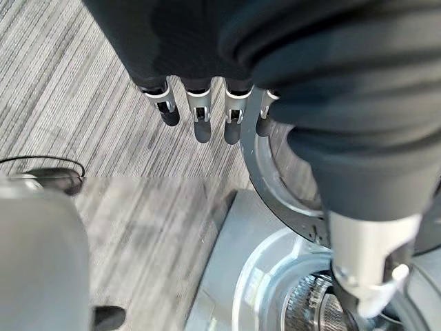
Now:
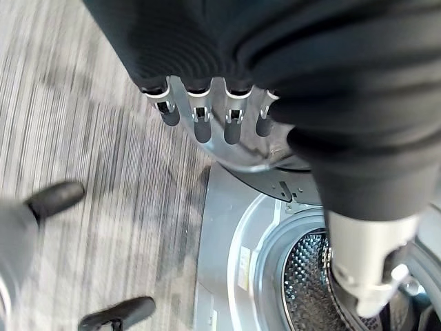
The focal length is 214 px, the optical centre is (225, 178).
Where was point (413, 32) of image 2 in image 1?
on the gripper
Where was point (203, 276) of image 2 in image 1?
[209, 284]
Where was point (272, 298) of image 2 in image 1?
[274, 321]
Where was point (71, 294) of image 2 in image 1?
[96, 269]
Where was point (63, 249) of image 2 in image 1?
[104, 228]
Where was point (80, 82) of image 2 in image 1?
hidden
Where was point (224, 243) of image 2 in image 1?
[239, 261]
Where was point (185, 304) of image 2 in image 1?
[182, 306]
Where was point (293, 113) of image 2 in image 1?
on the gripper
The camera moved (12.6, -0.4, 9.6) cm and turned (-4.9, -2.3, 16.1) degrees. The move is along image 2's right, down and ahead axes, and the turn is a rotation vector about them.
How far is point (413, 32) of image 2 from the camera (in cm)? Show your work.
In image 1: it moves with the camera, so can't triangulate
Depth ≈ 4.2 cm
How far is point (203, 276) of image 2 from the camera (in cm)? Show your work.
In image 1: (209, 284)
Lens distortion: small
Corrected for the turn = (209, 284) rotated by (4.9, 2.3, -16.1) degrees = (244, 261)
Shift in x = 244 - 203 = 41 px
Pixels from centre = 244 - 225 = 19 px
Depth = (focal length × move right - pixels from centre × move ahead) / shift = (214 × 12.6 - 19 × 9.6) / 41 = (2696.4 - 182.4) / 41 = 2514 / 41 = 61.3 cm
